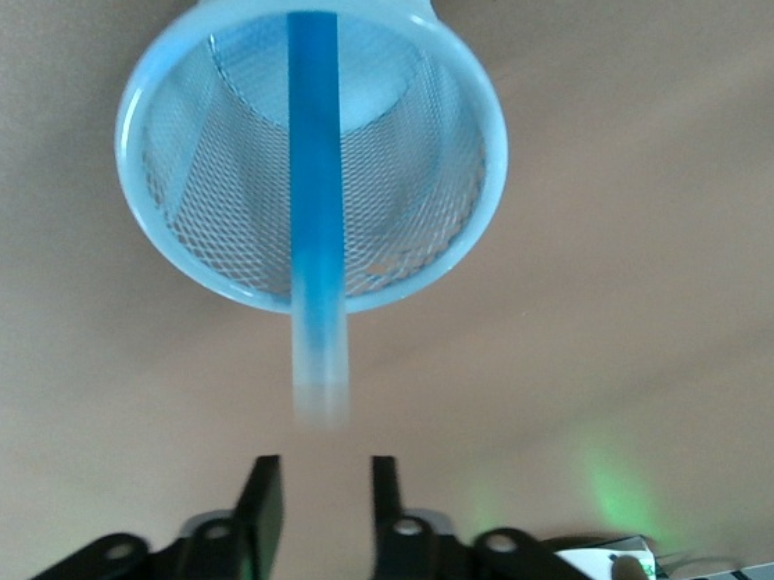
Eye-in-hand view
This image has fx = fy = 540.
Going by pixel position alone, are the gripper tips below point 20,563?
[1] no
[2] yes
1
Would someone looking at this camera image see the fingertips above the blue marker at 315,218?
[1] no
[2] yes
1
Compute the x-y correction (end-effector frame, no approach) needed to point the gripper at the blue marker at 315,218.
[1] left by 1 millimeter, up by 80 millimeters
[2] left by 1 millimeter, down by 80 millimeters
1
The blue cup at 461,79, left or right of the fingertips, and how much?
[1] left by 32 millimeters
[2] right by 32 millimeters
2
